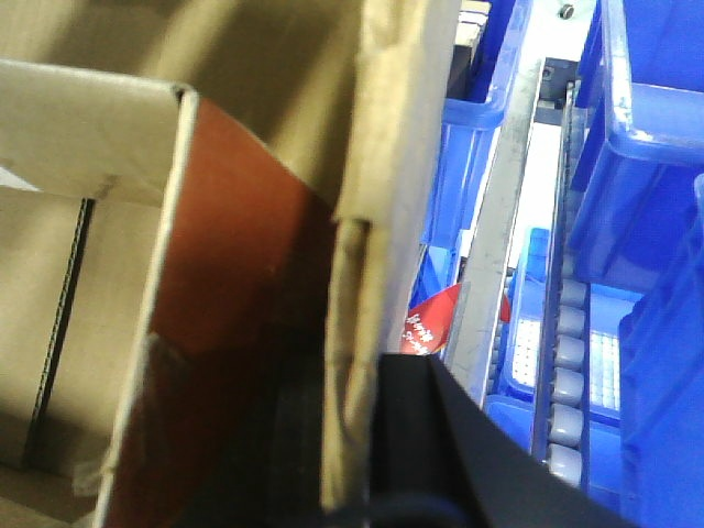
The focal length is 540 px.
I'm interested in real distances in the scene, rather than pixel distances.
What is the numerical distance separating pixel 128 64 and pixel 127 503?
257 millimetres

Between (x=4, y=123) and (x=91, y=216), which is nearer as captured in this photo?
(x=4, y=123)

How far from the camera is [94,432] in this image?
0.834ft

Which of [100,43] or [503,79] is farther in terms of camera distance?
[503,79]

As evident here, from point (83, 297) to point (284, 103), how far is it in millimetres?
138

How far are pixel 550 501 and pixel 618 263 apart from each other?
0.48m

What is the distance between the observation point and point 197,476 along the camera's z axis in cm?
11.8

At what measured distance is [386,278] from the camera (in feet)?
0.25

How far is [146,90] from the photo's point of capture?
119 millimetres

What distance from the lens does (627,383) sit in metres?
0.44

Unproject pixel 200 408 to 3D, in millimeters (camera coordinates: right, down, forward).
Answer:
(-32, 34, 114)

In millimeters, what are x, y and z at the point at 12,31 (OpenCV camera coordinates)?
(-186, -117, 298)

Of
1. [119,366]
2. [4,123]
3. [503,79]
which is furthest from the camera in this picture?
[503,79]

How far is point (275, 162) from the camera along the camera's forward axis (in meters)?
0.14

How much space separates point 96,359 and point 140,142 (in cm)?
15.3

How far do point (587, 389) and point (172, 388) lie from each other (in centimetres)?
43.4

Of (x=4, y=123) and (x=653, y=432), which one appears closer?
(x=4, y=123)

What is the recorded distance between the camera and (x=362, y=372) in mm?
76

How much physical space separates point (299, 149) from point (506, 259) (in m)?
0.31

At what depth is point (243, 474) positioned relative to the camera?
7.4 centimetres

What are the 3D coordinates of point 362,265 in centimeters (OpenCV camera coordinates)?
(0.2, 0.3, 7.5)

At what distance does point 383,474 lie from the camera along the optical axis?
0.246 feet

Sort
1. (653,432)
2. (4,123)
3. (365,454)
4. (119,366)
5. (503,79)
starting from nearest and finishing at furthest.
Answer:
(365,454) < (4,123) < (119,366) < (653,432) < (503,79)
